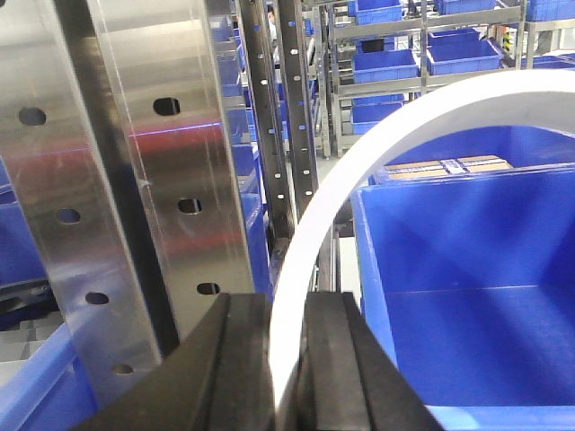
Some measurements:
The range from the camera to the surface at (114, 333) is 251 mm.
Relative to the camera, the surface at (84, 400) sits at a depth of 325 mm.
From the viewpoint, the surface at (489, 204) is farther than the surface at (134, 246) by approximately 332 mm.
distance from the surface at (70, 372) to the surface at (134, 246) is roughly 143 mm
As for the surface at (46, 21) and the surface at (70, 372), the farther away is the surface at (70, 372).
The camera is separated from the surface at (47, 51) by 186 mm.
